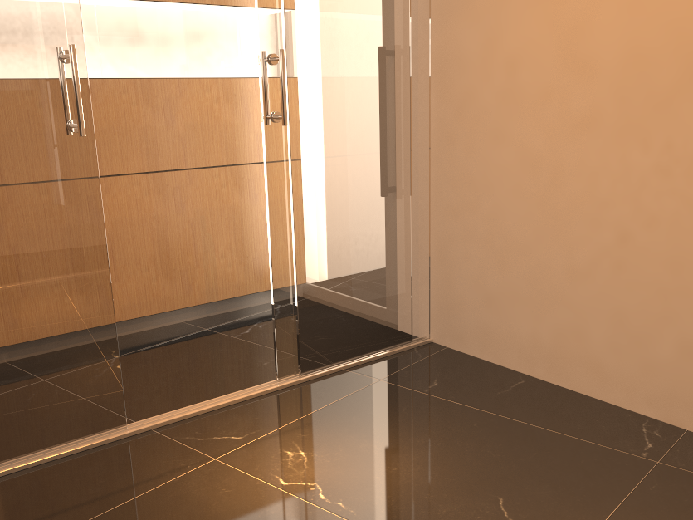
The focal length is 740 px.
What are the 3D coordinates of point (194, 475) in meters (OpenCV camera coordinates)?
(-0.56, 0.79, 2.70)

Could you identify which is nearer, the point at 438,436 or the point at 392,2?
the point at 438,436

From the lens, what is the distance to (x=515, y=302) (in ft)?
11.6

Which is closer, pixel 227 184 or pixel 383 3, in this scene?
pixel 383 3

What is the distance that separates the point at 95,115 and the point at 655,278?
2921mm

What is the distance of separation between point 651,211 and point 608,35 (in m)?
0.72

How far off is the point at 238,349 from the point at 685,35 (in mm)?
2633

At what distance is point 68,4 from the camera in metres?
2.68

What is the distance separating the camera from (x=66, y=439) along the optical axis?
2.92 meters

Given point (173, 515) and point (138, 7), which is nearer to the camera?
point (173, 515)

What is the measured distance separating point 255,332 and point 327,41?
5.81 feet

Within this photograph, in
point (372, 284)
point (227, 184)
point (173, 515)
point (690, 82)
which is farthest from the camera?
point (227, 184)

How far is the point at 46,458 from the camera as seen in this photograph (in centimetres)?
283

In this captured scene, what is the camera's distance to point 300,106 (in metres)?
3.31

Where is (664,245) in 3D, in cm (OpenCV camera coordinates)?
(126, -6, 289)

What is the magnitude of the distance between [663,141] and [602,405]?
1.16 metres

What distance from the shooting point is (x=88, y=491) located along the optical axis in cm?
262

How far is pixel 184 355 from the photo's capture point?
3979 millimetres

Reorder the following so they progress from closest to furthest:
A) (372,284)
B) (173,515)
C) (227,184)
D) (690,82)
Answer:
(173,515) → (690,82) → (372,284) → (227,184)

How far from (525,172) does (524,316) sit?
0.69 m

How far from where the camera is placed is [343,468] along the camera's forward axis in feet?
8.89

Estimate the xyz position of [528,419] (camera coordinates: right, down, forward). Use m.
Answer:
(0.77, 0.67, 3.07)

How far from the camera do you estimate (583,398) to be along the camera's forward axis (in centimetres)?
326
